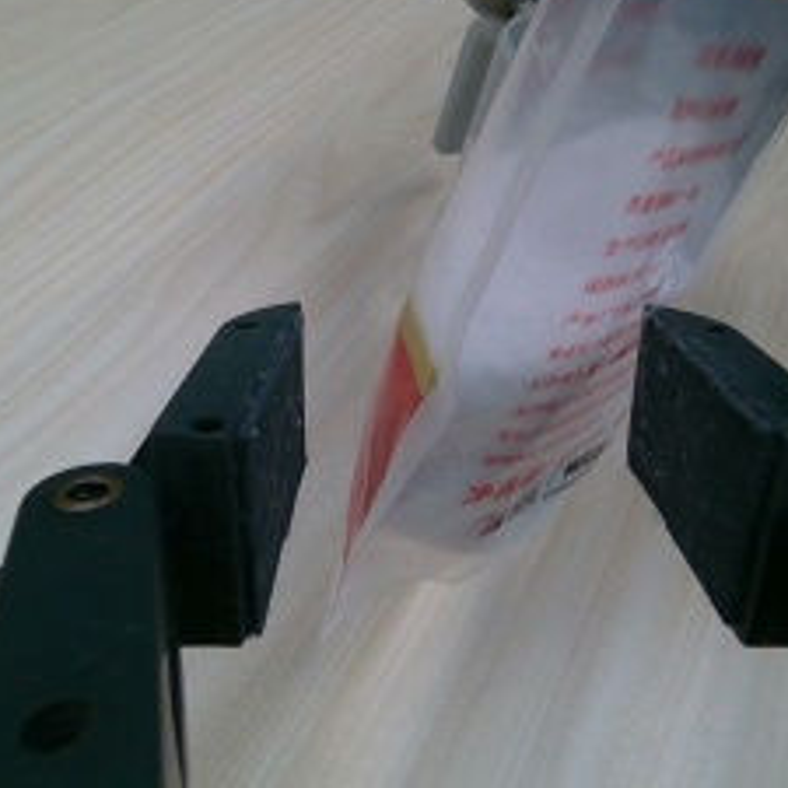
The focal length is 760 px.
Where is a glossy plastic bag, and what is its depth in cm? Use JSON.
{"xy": [590, 278], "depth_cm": 11.4}
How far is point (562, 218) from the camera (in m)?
0.11
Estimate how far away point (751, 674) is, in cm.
23.2
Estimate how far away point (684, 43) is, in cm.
9.5
